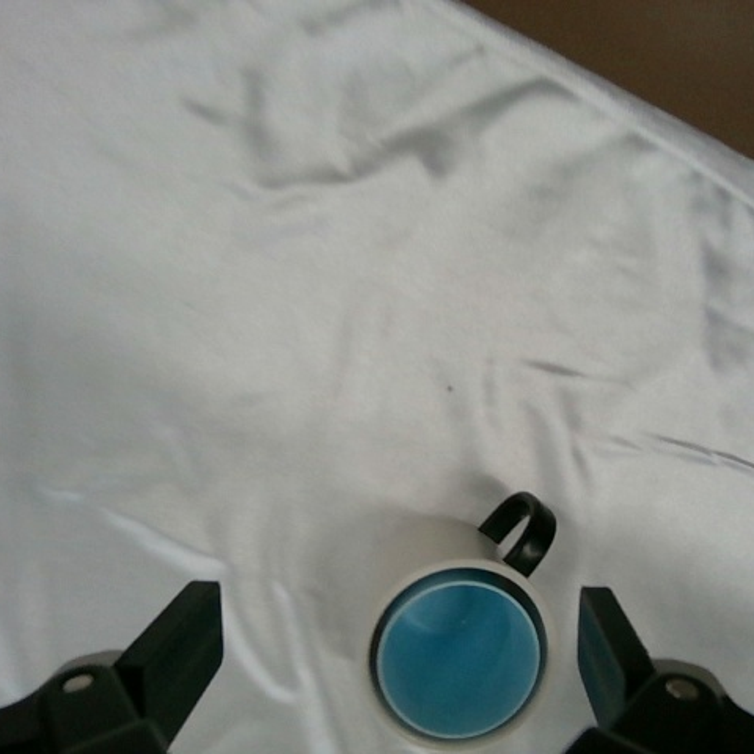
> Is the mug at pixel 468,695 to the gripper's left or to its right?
Easy: right.
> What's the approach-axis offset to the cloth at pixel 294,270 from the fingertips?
Approximately 19.2 cm.
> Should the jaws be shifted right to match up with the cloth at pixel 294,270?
No.
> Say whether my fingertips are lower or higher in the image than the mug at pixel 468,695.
The fingertips are higher in the image.
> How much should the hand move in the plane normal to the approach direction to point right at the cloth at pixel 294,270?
Move the gripper 7.3 cm left and 11.0 cm up.
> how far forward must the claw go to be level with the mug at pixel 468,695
Something like 13.2 cm.
